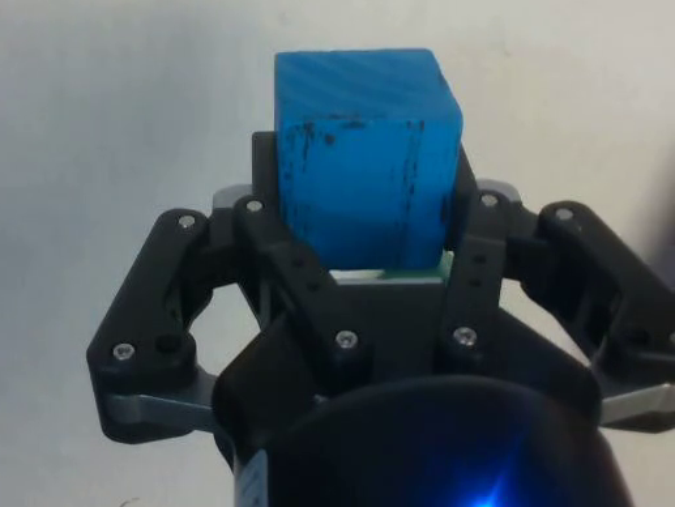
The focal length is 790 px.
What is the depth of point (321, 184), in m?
0.185
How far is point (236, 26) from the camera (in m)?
0.362
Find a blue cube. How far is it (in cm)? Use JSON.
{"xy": [367, 153], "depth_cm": 18.1}
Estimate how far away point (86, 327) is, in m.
0.451
